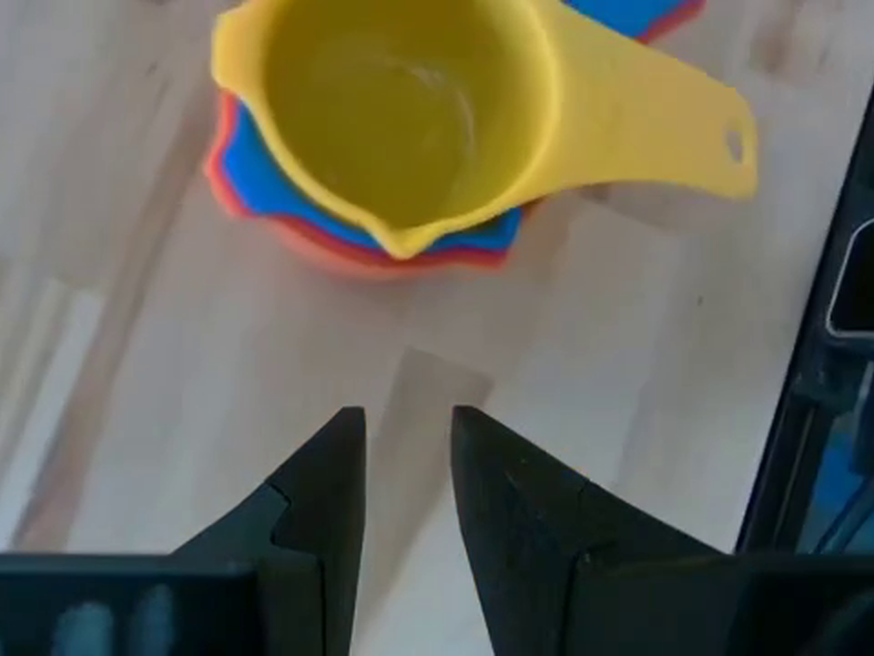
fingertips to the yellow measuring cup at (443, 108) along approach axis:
8.0cm
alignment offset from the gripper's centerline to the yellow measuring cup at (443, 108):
right by 1.3cm, up by 5.8cm
